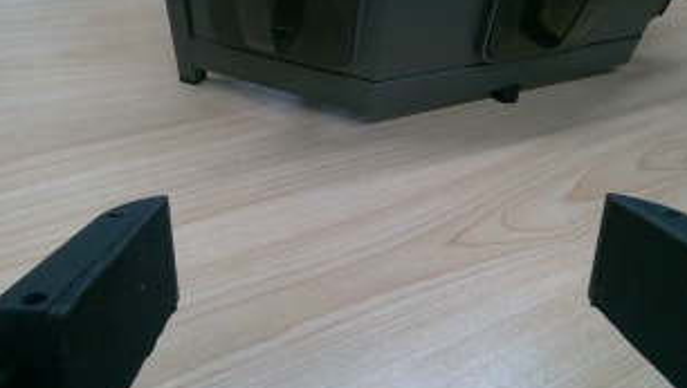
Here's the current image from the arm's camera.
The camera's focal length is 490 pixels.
Tell me the distance from the viewpoint to point (140,227).

7.7cm.

I'd like the distance from the camera to the dark rack at (394,21).

19.8cm.

For this image, determine the depth of point (84,274).

6.4cm.

Which has the larger distance to the camera, point (52,66) or point (501,238)?

Point (52,66).

Report the point-to-point distance between the dark rack at (394,21) and point (501,238).

9.6cm.

camera to point (16,113) longer than camera to point (79,176)? Reply YES or NO.

YES.

